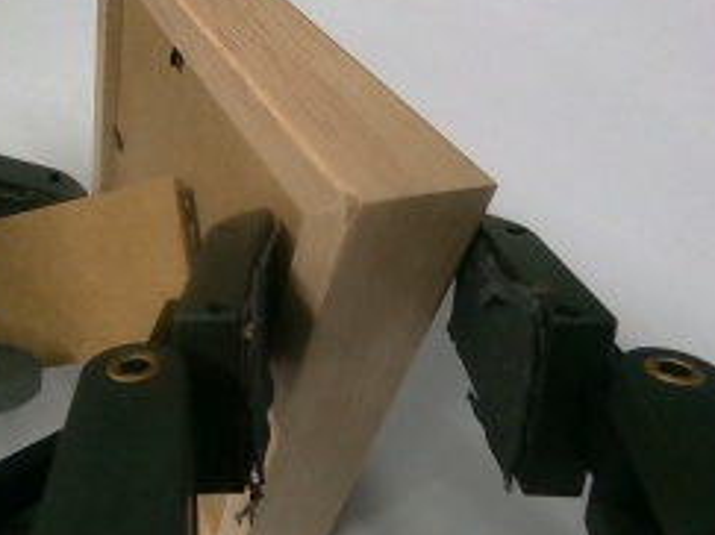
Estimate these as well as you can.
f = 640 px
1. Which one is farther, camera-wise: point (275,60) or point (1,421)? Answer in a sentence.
That's point (1,421).
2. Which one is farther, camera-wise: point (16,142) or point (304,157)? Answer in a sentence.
That's point (16,142).
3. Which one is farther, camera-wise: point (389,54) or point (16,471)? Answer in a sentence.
That's point (389,54).
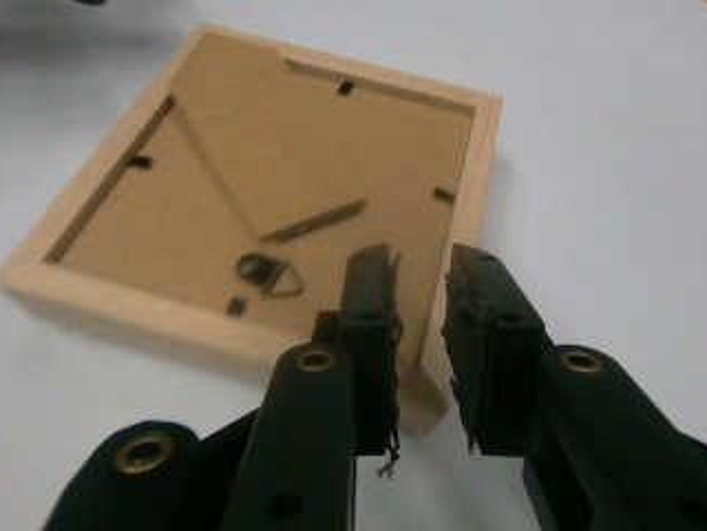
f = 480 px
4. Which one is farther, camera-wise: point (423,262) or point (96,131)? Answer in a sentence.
That's point (96,131).
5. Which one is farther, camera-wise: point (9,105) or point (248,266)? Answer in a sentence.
That's point (9,105).
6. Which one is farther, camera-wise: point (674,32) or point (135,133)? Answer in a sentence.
That's point (674,32).
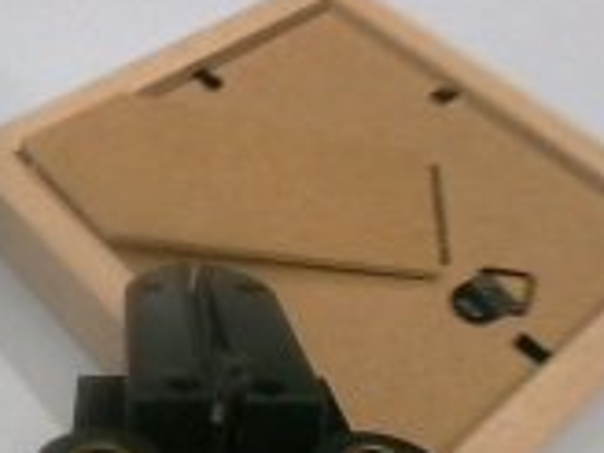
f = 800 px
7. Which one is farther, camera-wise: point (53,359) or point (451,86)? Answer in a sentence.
That's point (451,86).
